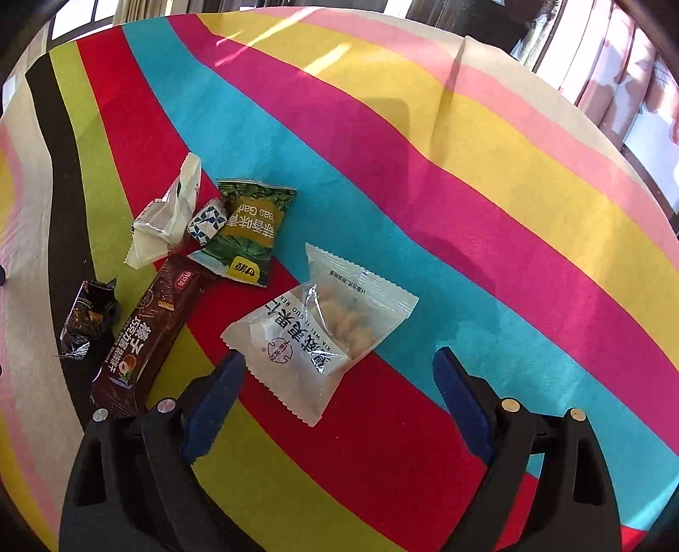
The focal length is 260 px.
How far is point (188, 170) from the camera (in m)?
0.12
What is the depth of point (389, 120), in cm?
13.3
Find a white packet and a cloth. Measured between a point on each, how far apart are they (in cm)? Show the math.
White packet: pixel (300, 342), depth: about 11.5 cm
Cloth: pixel (435, 163), depth: about 12.8 cm
Gap in the image plane: about 11.6 cm
Depth gap = 12.8 - 11.5 = 1.3 cm
Straight-line distance = sqrt(gap in the image plane^2 + depth gap^2) = sqrt(11.6^2 + 1.3^2) = 11.7 cm
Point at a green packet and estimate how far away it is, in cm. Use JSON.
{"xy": [239, 254], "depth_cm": 13.9}
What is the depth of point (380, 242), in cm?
14.3
